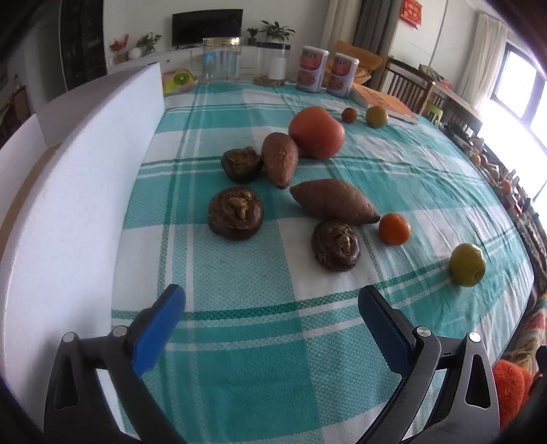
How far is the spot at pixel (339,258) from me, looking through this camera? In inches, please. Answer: 6.0
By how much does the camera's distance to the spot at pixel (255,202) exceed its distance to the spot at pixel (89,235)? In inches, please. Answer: 2.6
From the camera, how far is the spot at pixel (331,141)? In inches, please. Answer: 8.6
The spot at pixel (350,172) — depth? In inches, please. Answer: 9.7
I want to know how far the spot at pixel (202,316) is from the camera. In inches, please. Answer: 5.1
